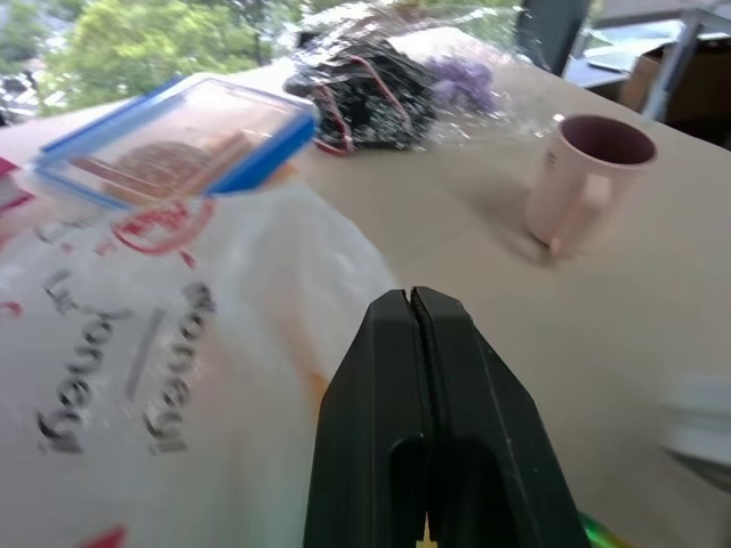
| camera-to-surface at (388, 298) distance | 8.8 cm |
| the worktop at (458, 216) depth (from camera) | 39.2 cm |
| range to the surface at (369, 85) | 42.8 cm |
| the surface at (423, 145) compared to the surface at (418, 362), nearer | the surface at (418, 362) |
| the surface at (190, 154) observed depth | 31.3 cm |
